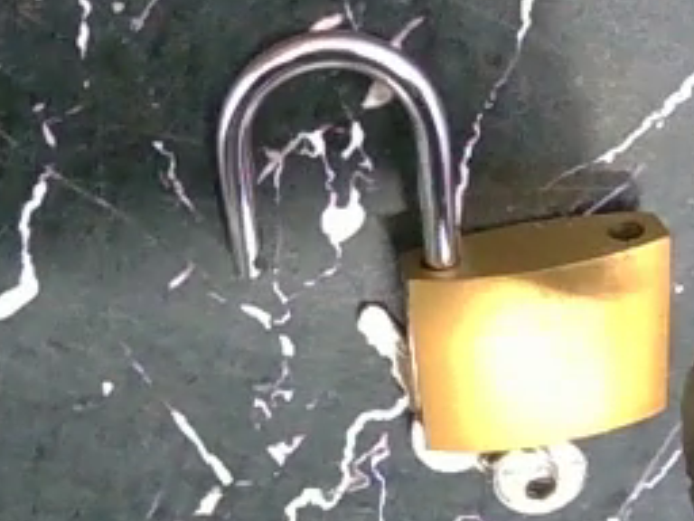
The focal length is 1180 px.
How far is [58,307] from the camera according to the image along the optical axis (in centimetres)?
16.4

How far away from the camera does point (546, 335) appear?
0.162m

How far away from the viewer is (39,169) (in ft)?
0.497

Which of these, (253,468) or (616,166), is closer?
(616,166)

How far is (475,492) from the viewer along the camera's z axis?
0.194 m

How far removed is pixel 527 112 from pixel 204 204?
0.148ft

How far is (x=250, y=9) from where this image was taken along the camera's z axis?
0.144 metres

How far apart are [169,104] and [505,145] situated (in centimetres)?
4.6

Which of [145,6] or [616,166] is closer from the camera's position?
[145,6]

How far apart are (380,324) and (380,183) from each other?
2.4 centimetres

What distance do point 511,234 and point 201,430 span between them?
0.183ft

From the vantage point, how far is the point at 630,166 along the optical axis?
6.48 inches

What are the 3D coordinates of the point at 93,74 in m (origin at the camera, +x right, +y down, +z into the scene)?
(-0.032, -0.023, 0.146)

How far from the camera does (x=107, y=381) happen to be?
0.172m

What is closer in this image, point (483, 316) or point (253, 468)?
point (483, 316)

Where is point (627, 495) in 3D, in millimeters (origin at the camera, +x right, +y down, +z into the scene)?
(47, 39, 200)

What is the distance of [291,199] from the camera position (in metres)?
0.159

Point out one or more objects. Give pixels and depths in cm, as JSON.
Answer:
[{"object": "brass padlock", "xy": [538, 329], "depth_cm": 16.1}]
